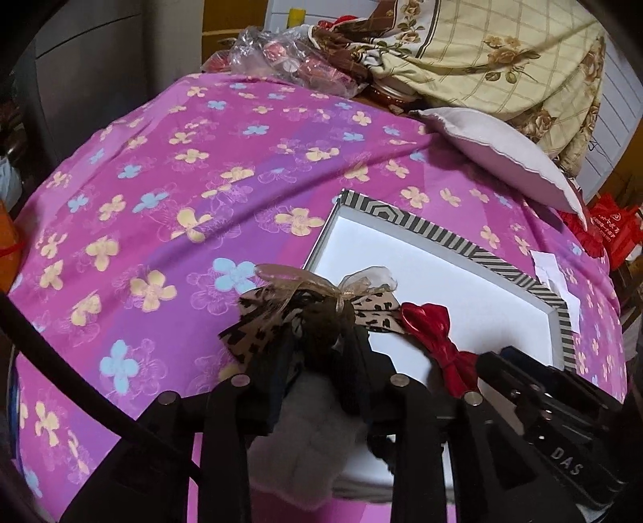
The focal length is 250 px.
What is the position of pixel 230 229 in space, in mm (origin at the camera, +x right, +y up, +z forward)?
(-83, 37, 214)

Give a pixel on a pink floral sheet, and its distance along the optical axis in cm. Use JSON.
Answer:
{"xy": [169, 169], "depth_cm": 25.3}

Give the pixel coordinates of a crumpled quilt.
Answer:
(482, 52)

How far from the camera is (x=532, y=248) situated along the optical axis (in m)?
0.311

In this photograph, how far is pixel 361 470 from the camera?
126mm

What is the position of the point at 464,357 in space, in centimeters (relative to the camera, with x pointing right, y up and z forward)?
(11.3, -6.8, 16.3)

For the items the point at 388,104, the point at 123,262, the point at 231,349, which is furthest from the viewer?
the point at 388,104

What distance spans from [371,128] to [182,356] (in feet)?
1.482

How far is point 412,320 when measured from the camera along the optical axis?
0.164m

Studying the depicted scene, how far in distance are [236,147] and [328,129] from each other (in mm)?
157

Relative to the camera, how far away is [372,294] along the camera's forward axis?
17.1 cm

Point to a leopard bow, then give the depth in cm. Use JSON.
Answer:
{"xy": [281, 318], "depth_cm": 12.3}

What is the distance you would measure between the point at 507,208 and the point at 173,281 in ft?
1.703

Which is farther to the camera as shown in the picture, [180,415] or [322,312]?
[322,312]

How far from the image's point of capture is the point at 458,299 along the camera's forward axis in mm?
218

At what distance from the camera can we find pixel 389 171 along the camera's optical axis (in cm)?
31.8

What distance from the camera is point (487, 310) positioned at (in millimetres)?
216

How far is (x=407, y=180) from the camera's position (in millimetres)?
317

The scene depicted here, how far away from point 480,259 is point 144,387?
0.323 meters

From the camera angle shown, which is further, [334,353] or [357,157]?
[357,157]
